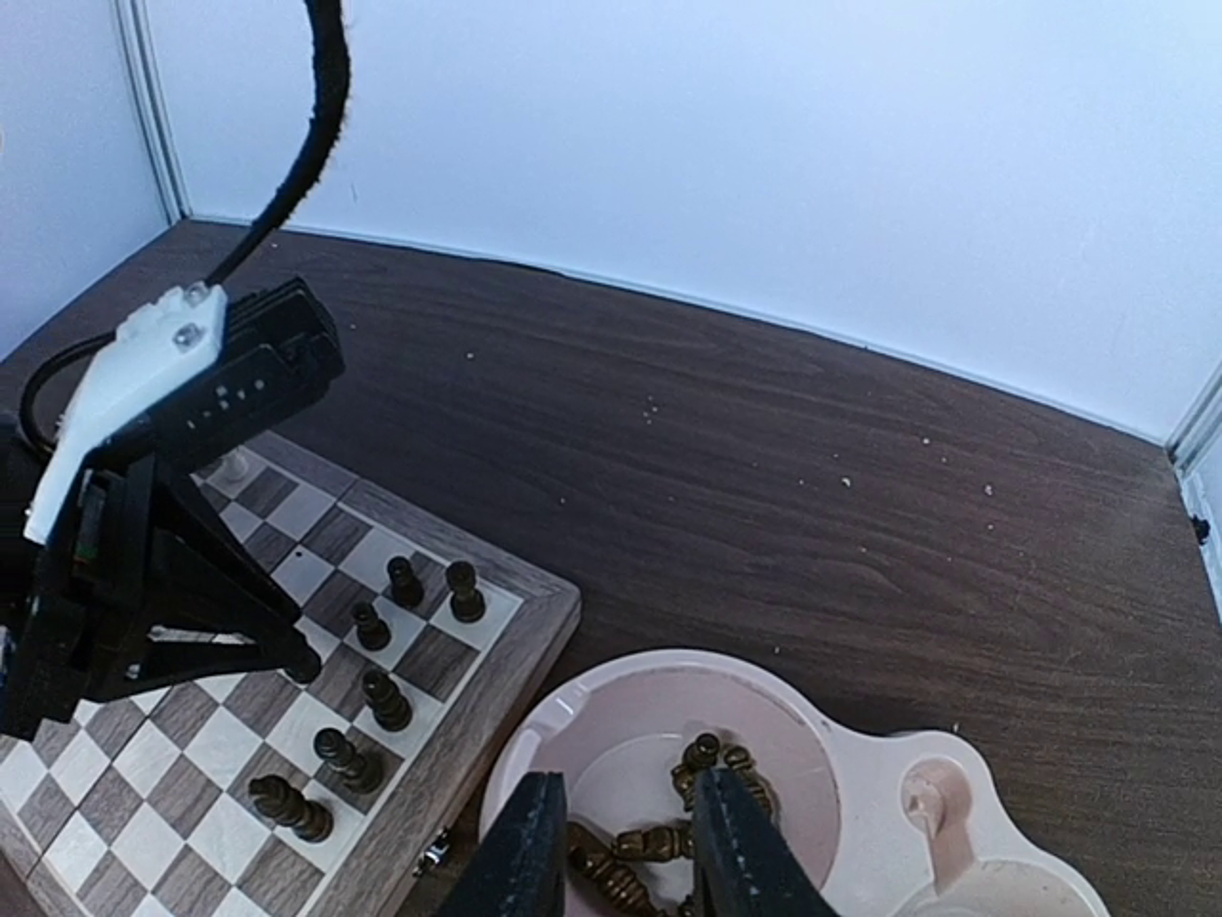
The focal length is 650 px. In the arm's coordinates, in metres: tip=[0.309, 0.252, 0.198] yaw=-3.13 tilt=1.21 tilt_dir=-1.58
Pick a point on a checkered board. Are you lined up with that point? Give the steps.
Checkered board: pixel (128, 803)
Going straight down, the gripper lands at: (614, 906)
Error right in the picture ≈ -0.218 m
Error up in the picture ≈ 0.009 m
Picture right, in the arm's axes = (cos(yaw), sin(yaw)) = (cos(-3.13), sin(-3.13)) = (-1.000, -0.012)
Picture up, in the arm's axes = (-sin(yaw), cos(yaw)) = (0.012, -1.000)
Move = error right × picture right + error up × picture up = -0.218 × (-1.000, -0.012) + 0.009 × (0.012, -1.000) = (0.218, -0.006) m
Target = tip + move = (0.309, 0.252) + (0.218, -0.006) = (0.527, 0.246) m
Length of the move = √(0.218² + (-0.006)²) = 0.218 m
Lined up (within 0.02 m)? 0.218 ≥ 0.02, so no
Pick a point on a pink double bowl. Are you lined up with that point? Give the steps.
Pink double bowl: pixel (892, 822)
Going straight down, the gripper lands at: (614, 906)
Error right in the picture ≈ 0.107 m
Error up in the picture ≈ 0.021 m
Picture right, in the arm's axes = (cos(yaw), sin(yaw)) = (cos(-3.13), sin(-3.13)) = (-1.000, -0.012)
Picture up, in the arm's axes = (-sin(yaw), cos(yaw)) = (0.012, -1.000)
Move = error right × picture right + error up × picture up = 0.107 × (-1.000, -0.012) + 0.021 × (0.012, -1.000) = (-0.107, -0.022) m
Target = tip + move = (0.309, 0.252) + (-0.107, -0.022) = (0.202, 0.230) m
Length of the move = √((-0.107)² + (-0.022)²) = 0.109 m
Lined up (within 0.02 m)? 0.109 ≥ 0.02, so no
